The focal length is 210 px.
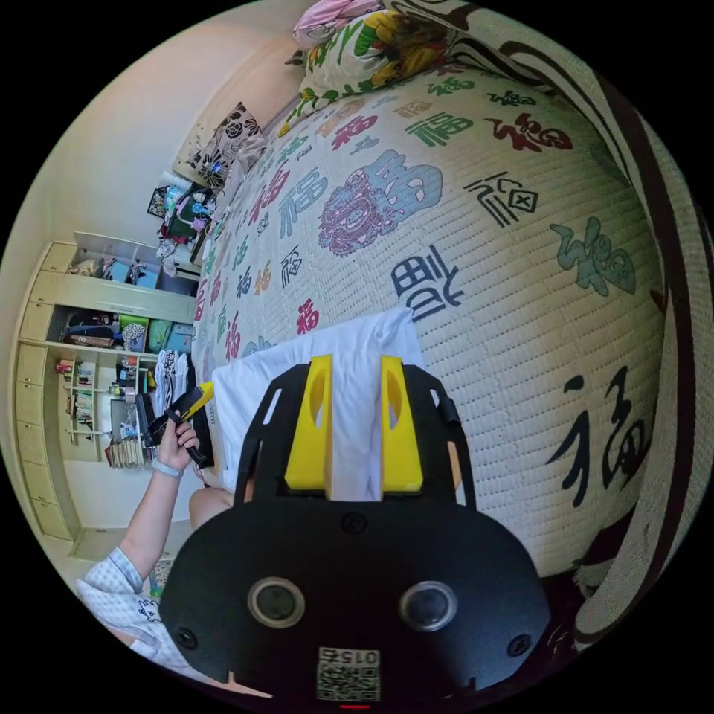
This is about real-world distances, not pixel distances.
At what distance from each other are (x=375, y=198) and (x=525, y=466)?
1.121ft

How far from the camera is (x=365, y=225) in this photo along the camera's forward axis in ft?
0.779

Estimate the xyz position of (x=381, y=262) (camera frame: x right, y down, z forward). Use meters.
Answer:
(0.027, -0.112, 0.221)

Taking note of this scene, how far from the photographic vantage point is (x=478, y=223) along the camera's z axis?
16.1 centimetres

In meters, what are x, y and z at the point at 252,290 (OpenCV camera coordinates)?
(-0.237, -0.160, 0.417)

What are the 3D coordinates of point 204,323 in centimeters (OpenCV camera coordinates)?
(-65.5, -16.4, 73.7)

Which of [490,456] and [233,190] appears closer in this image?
[490,456]

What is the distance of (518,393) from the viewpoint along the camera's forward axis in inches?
5.34

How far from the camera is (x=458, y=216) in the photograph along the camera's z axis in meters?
0.173

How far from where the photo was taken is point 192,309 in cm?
224.3

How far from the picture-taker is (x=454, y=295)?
174mm

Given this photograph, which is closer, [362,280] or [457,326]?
[457,326]

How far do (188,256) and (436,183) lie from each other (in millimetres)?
2466

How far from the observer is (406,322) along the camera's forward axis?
0.647 ft

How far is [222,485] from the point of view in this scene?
1.705ft

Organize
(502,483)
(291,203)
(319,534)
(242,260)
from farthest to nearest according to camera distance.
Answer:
(242,260) → (291,203) → (502,483) → (319,534)

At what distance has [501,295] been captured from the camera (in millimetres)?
149

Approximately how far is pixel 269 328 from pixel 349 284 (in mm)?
186

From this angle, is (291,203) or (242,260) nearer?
(291,203)

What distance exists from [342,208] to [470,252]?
0.685 ft

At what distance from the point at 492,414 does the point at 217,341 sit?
2.281 feet

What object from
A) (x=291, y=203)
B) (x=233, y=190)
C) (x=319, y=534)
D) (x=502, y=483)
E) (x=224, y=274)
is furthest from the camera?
(x=233, y=190)

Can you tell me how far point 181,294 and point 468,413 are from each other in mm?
3318
